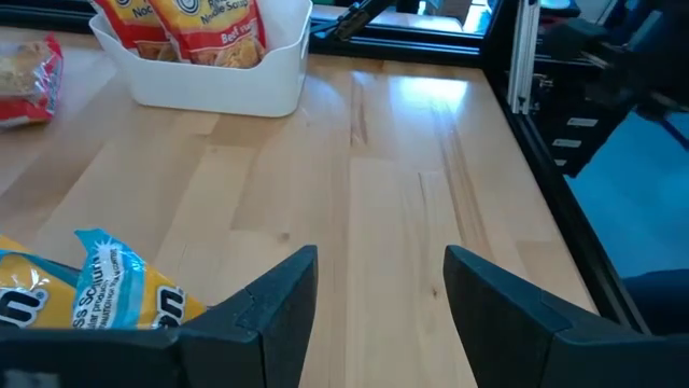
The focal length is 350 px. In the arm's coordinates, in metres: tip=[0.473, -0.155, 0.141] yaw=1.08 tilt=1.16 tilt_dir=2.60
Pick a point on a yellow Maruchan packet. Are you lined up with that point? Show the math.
Yellow Maruchan packet: at (37, 283)
Going straight down, the gripper lands: below the image
Offset right in the image ~ -0.128 m
Offset up in the image ~ 0.009 m
Image right, in the arm's axes = (cos(yaw), sin(yaw)) = (cos(1.08), sin(1.08)) = (0.471, 0.882)
Image up, in the arm's axes = (-sin(yaw), cos(yaw)) = (-0.882, 0.471)
Move = offset right * image right + offset up * image up = -0.128 * (0.471, 0.882) + 0.009 * (-0.882, 0.471) = (-0.068, -0.109) m
Target = tip + move = (0.473, -0.155) + (-0.068, -0.109) = (0.405, -0.264) m
Distance to move = sqrt((-0.068)**2 + (-0.109)**2) = 0.128 m
Lined up (within 0.02 m)? 0.128 >= 0.02, so no
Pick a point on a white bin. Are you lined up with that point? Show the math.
White bin: at (259, 91)
Going straight down, the gripper lands: below the image
Offset right in the image ~ -0.090 m
Offset up in the image ~ 0.260 m
Image right, in the arm's axes = (cos(yaw), sin(yaw)) = (cos(1.08), sin(1.08)) = (0.471, 0.882)
Image up, in the arm's axes = (-sin(yaw), cos(yaw)) = (-0.882, 0.471)
Move = offset right * image right + offset up * image up = -0.090 * (0.471, 0.882) + 0.260 * (-0.882, 0.471) = (-0.272, 0.043) m
Target = tip + move = (0.473, -0.155) + (-0.272, 0.043) = (0.201, -0.112) m
Distance to move = sqrt((-0.272)**2 + 0.043**2) = 0.275 m
Lined up (within 0.02 m)? 0.275 >= 0.02, so no
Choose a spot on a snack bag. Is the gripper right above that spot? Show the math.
Snack bag: at (213, 27)
Going straight down, the gripper lands: below the image
Offset right in the image ~ -0.135 m
Offset up in the image ~ 0.282 m
Image right, in the arm's axes = (cos(yaw), sin(yaw)) = (cos(1.08), sin(1.08)) = (0.471, 0.882)
Image up, in the arm's axes = (-sin(yaw), cos(yaw)) = (-0.882, 0.471)
Move = offset right * image right + offset up * image up = -0.135 * (0.471, 0.882) + 0.282 * (-0.882, 0.471) = (-0.312, 0.014) m
Target = tip + move = (0.473, -0.155) + (-0.312, 0.014) = (0.161, -0.141) m
Distance to move = sqrt((-0.312)**2 + 0.014**2) = 0.312 m
Lined up (within 0.02 m)? 0.312 >= 0.02, so no
